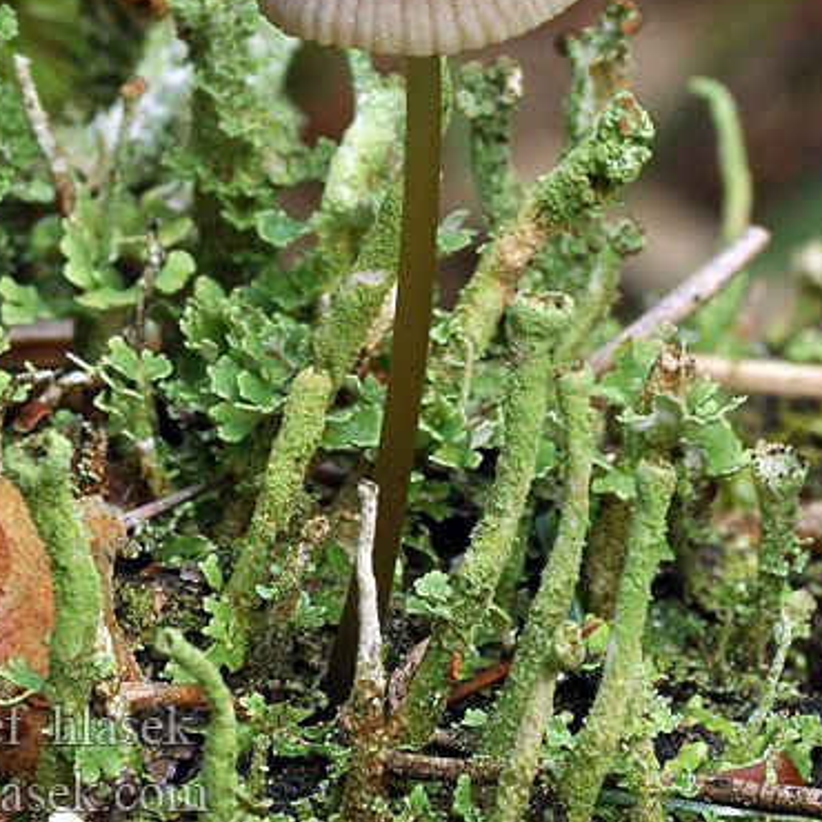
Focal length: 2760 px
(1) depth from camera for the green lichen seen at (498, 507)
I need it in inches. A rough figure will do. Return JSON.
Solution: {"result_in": 6}
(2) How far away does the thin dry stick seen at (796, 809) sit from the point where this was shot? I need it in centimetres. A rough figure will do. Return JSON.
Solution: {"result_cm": 15}
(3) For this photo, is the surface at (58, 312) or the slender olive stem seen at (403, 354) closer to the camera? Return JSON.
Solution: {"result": "slender olive stem seen at (403, 354)"}
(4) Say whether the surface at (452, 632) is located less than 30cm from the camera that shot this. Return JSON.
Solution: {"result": true}
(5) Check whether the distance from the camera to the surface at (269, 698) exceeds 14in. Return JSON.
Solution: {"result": false}
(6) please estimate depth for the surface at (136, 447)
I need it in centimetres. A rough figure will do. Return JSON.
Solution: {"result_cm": 17}
